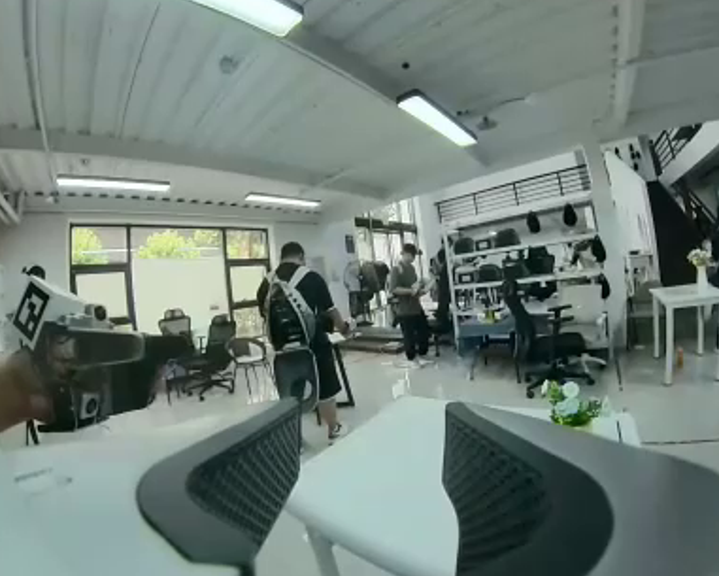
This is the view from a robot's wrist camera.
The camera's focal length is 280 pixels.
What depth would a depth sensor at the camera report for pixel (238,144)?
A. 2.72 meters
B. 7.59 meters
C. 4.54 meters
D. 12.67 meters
A

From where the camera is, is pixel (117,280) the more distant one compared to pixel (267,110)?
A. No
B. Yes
B

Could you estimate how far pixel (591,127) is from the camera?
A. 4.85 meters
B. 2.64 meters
B

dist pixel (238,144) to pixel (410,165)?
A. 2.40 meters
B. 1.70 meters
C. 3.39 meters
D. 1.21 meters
A

